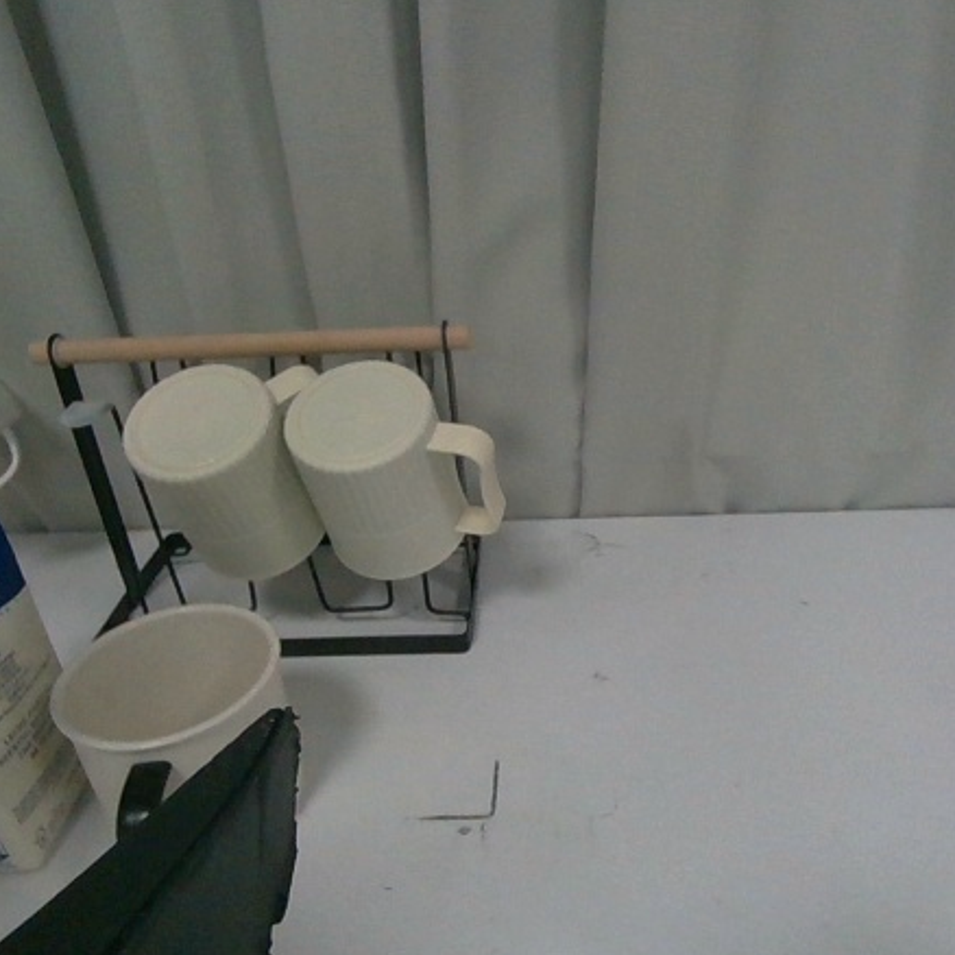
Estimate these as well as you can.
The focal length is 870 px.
From the lens, the cup near (x=373, y=448) is about 418 millimetres away.
The cup near (x=373, y=448) is roughly 87 millimetres across.
